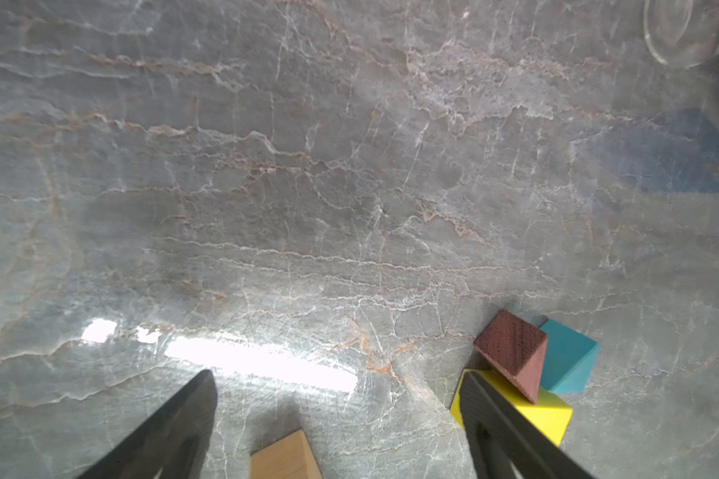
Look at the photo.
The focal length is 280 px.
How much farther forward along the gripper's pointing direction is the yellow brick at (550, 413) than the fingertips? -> 3.2 cm
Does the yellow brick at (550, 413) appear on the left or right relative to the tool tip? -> Right
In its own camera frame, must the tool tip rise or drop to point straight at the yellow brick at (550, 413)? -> Down
